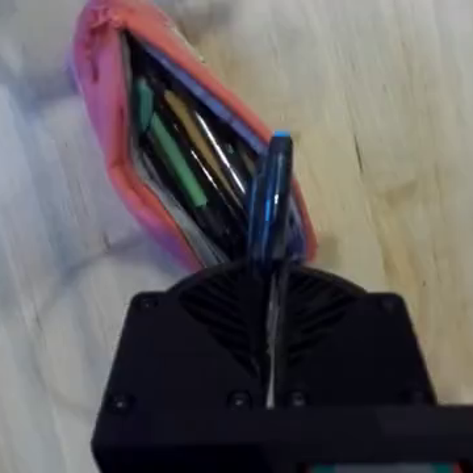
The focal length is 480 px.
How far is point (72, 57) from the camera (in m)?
0.325
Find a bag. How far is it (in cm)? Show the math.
Location: (134, 65)
Endpoints: (111, 179), (217, 82)
Apparent span = sqrt((217 - 111)^2 + (179 - 82)^2) = 144 px
Real span: about 8.9 cm
Distance from the camera = focal length * real span / apparent span = 480 * 8.9 / 144 = 29.7 cm
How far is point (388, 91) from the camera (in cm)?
39.9
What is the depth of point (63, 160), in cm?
35.9
